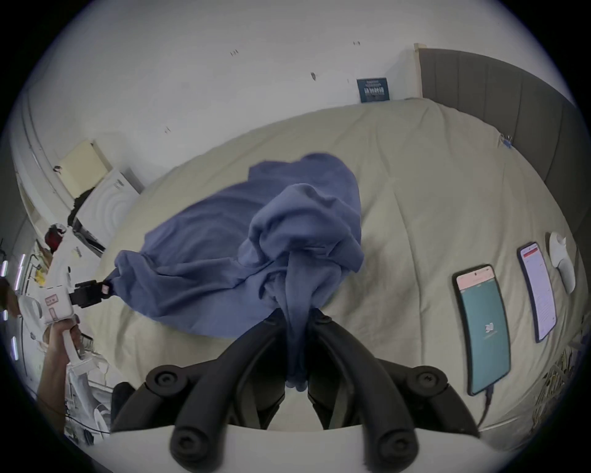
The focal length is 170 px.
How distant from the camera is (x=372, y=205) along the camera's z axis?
259 mm

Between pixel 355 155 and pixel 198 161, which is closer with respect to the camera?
pixel 355 155

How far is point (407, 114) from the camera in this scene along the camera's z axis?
1.402 feet

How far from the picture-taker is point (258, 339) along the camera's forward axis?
2.83 inches

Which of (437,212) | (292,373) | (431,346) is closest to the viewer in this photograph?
(292,373)

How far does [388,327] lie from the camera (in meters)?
0.163

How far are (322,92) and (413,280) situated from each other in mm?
975

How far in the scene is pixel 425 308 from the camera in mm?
157

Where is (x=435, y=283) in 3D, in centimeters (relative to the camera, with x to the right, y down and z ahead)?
(17.3, 5.8, 16.7)

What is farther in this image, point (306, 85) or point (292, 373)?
point (306, 85)

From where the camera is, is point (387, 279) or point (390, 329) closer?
point (390, 329)

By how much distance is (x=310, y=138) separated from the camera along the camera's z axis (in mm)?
473

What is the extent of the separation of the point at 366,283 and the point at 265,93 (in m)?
1.004

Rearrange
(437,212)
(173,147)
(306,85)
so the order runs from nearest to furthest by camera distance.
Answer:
(437,212) < (306,85) < (173,147)

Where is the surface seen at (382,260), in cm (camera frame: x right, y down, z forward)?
(11.2, 3.1, 20.8)

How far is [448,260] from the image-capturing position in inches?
6.79

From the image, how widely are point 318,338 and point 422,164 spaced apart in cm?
36.9

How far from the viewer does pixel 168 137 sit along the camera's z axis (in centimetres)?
85.8

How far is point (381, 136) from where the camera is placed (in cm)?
36.9

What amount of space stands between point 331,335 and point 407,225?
217 mm

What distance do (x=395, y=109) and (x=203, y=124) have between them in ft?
3.366

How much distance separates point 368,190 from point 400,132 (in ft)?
0.878

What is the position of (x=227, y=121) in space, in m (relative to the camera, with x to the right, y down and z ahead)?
(-0.402, -0.675, 0.833)
